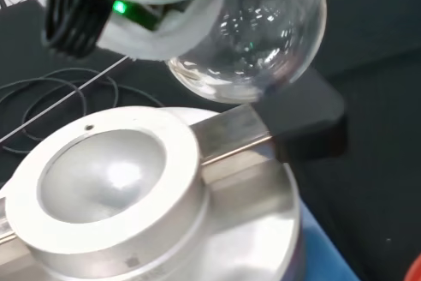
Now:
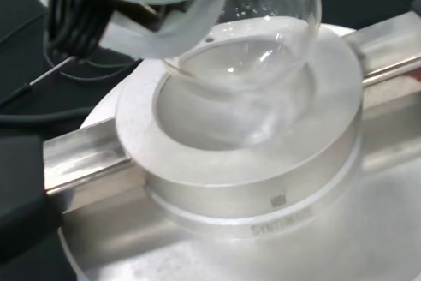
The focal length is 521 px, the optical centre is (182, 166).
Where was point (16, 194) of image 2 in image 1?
out of view
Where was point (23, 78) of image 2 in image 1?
out of view
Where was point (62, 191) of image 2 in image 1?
out of view
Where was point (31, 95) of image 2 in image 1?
out of view
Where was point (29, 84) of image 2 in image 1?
out of view
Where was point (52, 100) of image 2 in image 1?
out of view
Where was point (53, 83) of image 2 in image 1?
out of view
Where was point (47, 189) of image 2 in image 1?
out of view
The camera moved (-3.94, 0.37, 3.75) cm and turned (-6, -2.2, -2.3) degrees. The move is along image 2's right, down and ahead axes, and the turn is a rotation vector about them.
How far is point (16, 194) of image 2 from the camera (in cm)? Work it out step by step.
Match in image 1: out of view, so can't triangulate
Depth ≈ 16.6 cm
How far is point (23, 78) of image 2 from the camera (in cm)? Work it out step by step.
Match in image 1: out of view, so can't triangulate
Depth ≈ 43.7 cm
